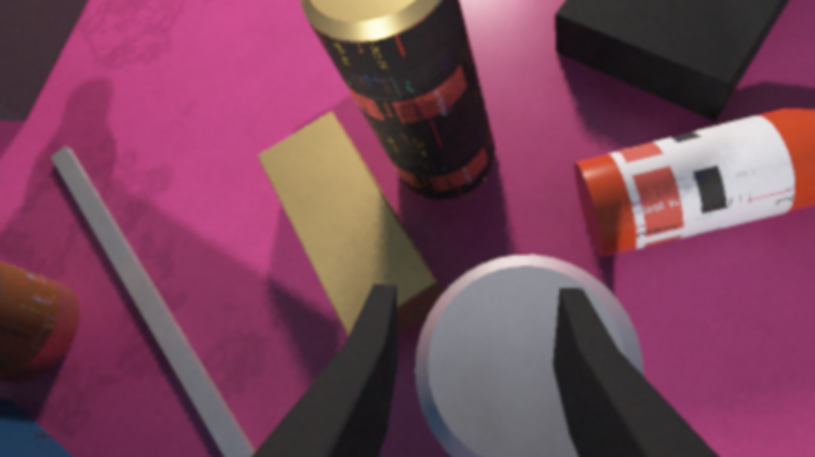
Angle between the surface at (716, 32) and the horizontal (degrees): 0
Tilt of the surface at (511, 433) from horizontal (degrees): 0
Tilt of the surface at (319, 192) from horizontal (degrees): 0
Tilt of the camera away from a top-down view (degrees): 26
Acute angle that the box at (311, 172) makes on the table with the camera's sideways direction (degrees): 61
